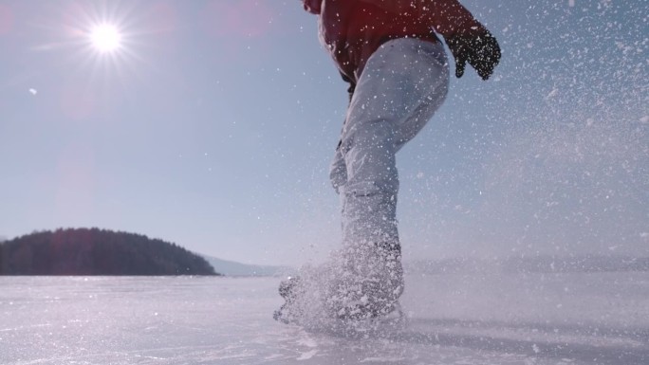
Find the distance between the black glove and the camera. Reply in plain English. Around 6.9 feet.
